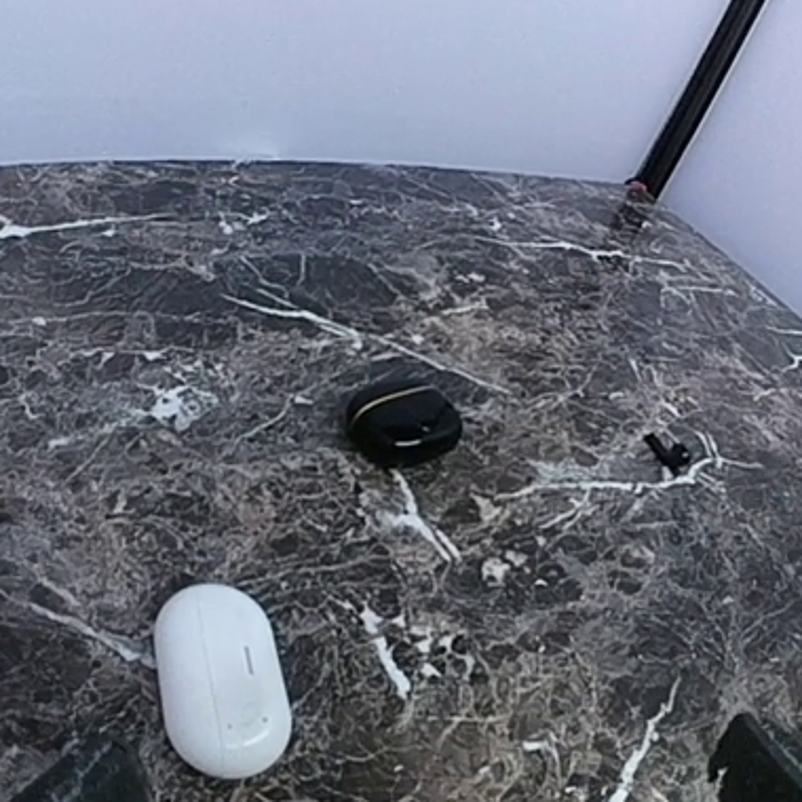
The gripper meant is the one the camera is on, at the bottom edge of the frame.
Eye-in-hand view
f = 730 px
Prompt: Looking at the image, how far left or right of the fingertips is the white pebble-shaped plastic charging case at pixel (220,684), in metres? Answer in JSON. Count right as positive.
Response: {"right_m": -0.06}

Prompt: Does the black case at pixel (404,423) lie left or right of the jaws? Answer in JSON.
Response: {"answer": "left"}

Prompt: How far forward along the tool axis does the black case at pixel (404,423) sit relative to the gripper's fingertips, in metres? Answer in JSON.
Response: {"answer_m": 0.23}

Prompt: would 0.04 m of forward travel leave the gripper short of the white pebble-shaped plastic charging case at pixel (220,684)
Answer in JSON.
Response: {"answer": true}

